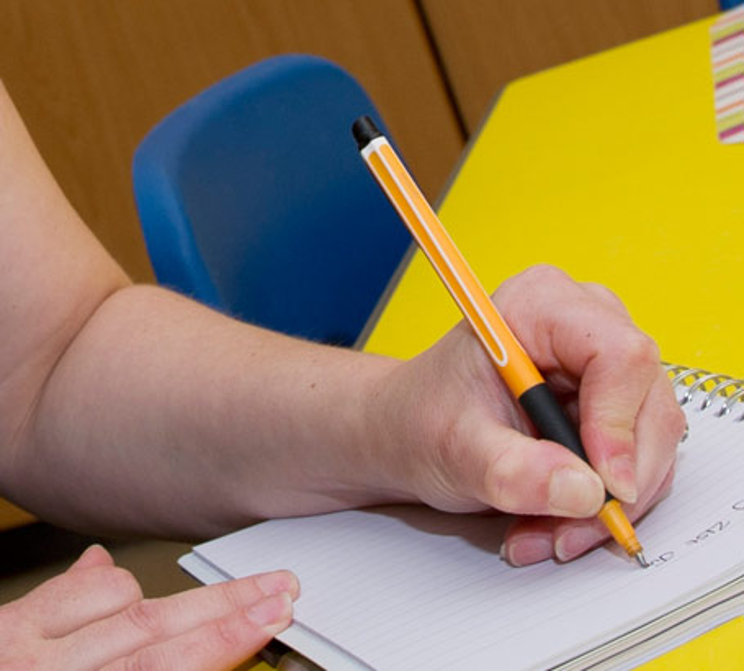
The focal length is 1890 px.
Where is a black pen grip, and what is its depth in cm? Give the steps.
Location: (551, 418)
Endpoints: (527, 390), (586, 460)
Span in pixels = √((586 − 527)² + (460 − 390)²) = 92 px
True span ≈ 2.6 cm
Distance = focal length × true span / span in pixels = 1890 × 2.6 / 92 = 53.4 cm
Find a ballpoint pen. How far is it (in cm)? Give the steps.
Location: (483, 313)
Endpoints: (358, 120), (646, 565)
Span in pixels = √((646 − 358)² + (565 − 120)²) = 530 px
True span ≈ 15.3 cm
Distance = focal length × true span / span in pixels = 1890 × 15.3 / 530 = 54.6 cm
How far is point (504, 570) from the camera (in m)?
0.552
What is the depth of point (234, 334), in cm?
70.3
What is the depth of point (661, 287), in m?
0.725
